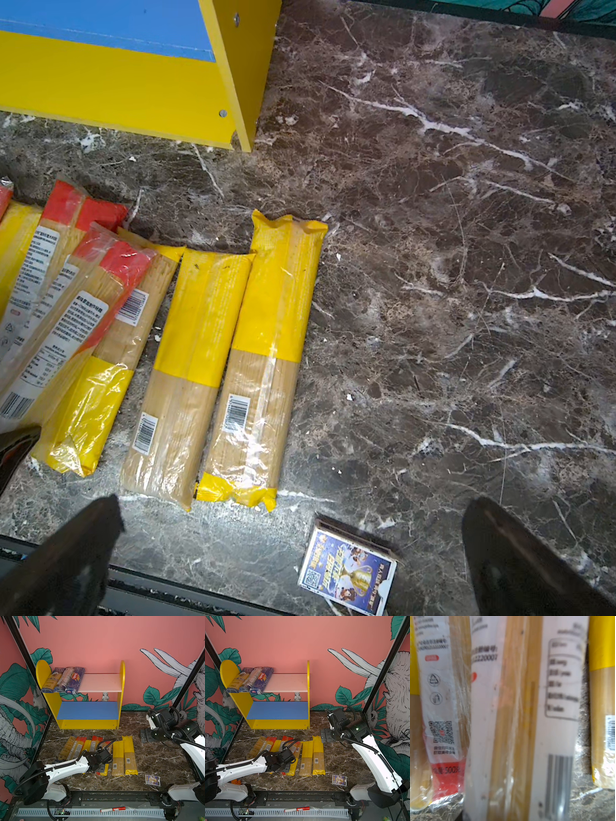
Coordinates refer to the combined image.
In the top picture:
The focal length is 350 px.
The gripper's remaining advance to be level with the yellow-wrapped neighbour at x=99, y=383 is 254 mm.
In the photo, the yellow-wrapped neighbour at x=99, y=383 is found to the left of the gripper.
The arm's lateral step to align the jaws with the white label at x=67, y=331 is 237 mm left.
